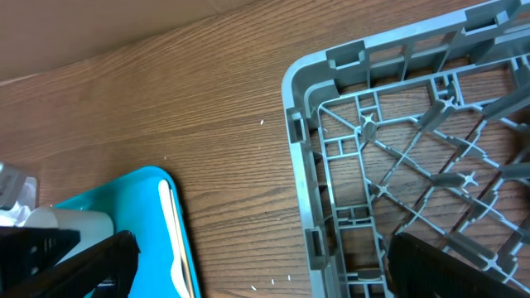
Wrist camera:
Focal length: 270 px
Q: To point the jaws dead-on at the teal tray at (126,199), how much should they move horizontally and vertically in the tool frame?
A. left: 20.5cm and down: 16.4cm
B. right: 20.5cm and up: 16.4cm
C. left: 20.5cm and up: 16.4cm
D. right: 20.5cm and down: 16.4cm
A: A
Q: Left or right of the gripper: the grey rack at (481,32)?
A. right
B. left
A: A
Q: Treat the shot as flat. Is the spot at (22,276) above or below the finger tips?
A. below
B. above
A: A
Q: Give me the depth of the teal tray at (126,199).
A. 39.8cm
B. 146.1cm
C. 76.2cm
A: A
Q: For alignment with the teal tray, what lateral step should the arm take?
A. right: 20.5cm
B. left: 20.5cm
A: B
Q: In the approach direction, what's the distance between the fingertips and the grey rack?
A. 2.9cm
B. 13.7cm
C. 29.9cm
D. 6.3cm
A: B
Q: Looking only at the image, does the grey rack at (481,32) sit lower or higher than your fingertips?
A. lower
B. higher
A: B
